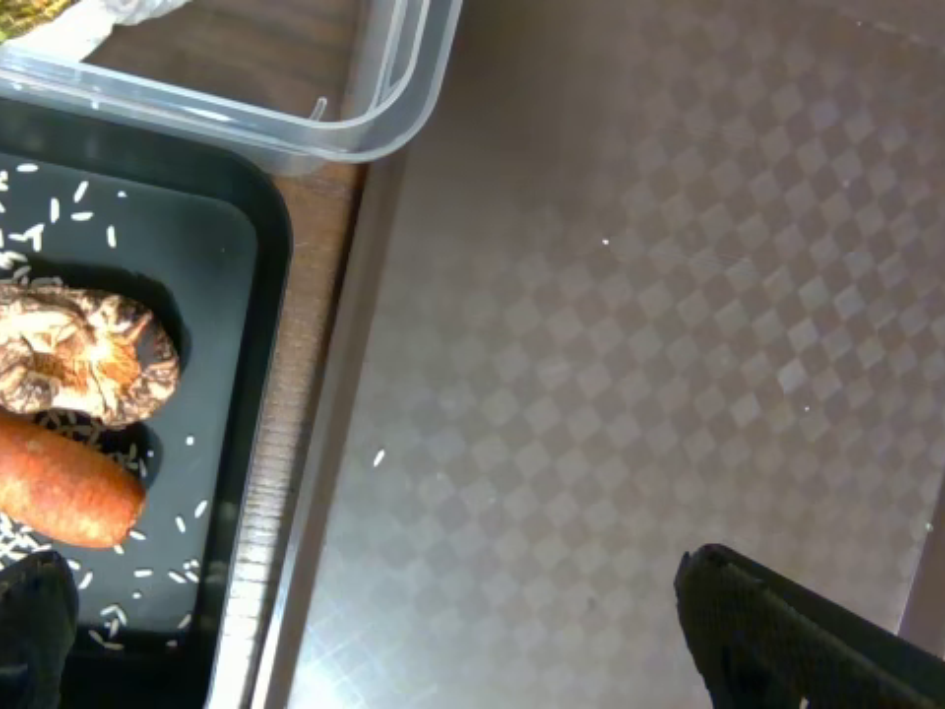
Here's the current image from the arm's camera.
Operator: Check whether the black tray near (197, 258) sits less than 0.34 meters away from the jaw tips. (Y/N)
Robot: Y
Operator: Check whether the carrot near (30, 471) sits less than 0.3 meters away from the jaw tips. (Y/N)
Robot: Y
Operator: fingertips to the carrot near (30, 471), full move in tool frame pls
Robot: left by 0.103 meters / down by 0.042 meters / forward by 0.084 meters
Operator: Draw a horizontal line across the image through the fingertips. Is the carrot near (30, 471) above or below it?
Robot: above
